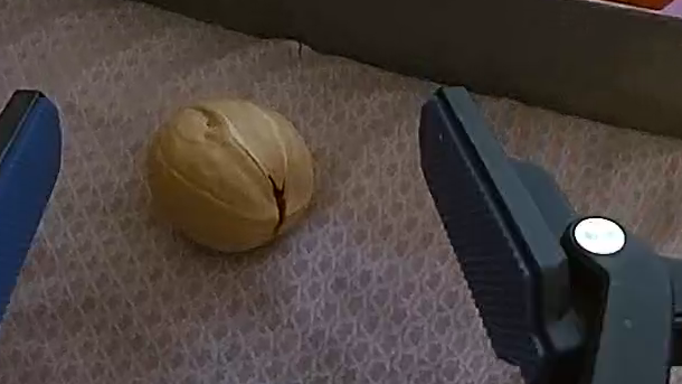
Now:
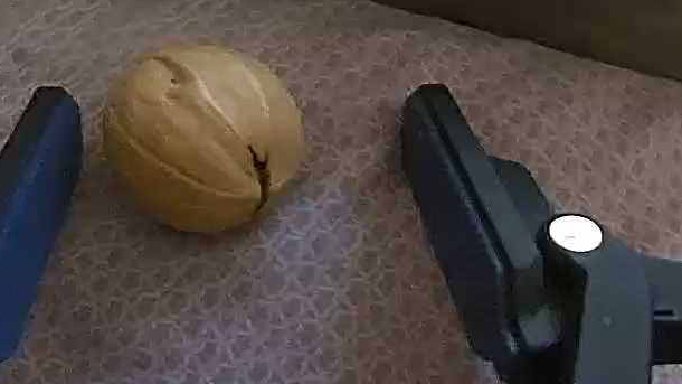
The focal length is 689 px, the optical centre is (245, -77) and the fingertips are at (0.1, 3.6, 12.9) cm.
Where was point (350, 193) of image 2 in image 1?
[350, 222]
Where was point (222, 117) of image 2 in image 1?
[248, 153]
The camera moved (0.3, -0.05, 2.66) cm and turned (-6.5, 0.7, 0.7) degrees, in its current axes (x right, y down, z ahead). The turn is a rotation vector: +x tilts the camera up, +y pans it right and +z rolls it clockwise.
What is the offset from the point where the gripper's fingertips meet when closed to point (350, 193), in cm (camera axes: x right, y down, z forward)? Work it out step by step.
In image 1: (350, 222)
Lens distortion: too large to triangulate
Depth ≈ 11.2 cm
Right of the camera ≈ 1.8 cm
Down from the camera ≈ 4.7 cm
From the fingertips = (right, down, depth) - fingertips = (1.8, 4.7, 11.2) - (0.1, 3.6, 12.9) = (1.7, 1.1, -1.7) cm
Would the fingertips close on that exact spot? yes
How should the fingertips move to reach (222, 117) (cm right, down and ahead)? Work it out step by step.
In image 1: (248, 153)
Lens distortion: too large to triangulate
Depth ≈ 10.2 cm
Right of the camera = (x - centre x) * depth / focal length = (222 - 245) * 10.2 / 689 = -0.3 cm
Down from the camera = (y - centre y) * depth / focal length = (117 - (-77)) * 10.2 / 689 = 2.9 cm
From the fingertips = (right, down, depth) - fingertips = (-0.3, 2.9, 10.2) - (0.1, 3.6, 12.9) = (-0.4, -0.7, -2.7) cm
Would the fingertips close on that exact spot? maybe
